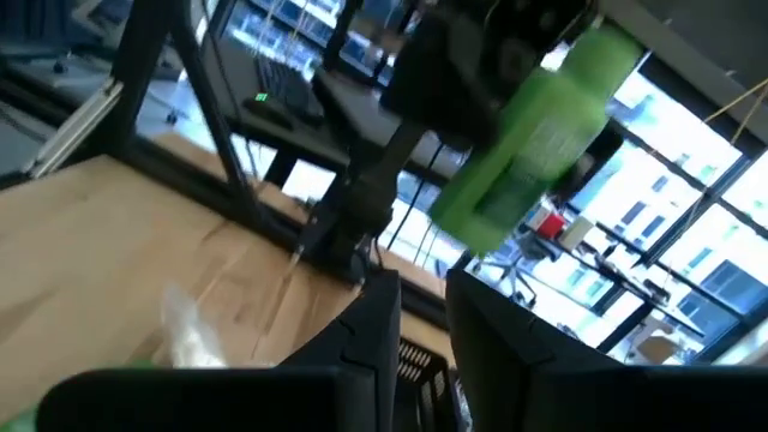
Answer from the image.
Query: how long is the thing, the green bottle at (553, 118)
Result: The real-world length of the green bottle at (553, 118) comes to approximately 9.9 cm.
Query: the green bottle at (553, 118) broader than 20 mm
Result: yes
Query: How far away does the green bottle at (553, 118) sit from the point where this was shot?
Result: The green bottle at (553, 118) is at a depth of 14.6 cm.
